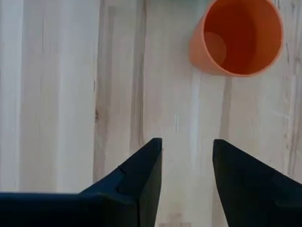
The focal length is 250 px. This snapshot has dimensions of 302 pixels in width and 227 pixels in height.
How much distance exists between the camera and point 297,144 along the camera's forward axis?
33.7 cm

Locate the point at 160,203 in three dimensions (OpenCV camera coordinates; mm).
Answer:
(14, 120, 326)

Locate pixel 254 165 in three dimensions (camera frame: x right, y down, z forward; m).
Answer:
(0.033, 0.016, 0.075)

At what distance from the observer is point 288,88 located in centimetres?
32.8

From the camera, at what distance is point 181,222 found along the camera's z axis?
331 millimetres

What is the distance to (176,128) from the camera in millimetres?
319

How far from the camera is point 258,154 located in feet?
1.09

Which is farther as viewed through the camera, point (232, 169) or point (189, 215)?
point (189, 215)

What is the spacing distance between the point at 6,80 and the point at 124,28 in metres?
0.15

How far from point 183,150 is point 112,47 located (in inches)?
6.27

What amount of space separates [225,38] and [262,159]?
0.573ft

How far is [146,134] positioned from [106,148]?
0.175 feet

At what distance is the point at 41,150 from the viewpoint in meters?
0.31

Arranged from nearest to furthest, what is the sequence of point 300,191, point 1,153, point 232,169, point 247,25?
point 300,191, point 232,169, point 247,25, point 1,153

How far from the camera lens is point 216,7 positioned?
0.773 feet

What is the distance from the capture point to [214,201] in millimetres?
333

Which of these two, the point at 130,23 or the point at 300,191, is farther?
the point at 130,23

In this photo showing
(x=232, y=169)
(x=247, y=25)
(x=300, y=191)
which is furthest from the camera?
(x=247, y=25)

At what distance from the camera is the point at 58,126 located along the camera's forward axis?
305 millimetres

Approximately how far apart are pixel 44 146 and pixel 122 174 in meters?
0.27

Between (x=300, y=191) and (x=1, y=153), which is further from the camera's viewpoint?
(x=1, y=153)

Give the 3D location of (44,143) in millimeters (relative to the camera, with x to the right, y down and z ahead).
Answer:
(-129, 36, 306)

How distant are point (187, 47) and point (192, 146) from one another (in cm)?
13.0
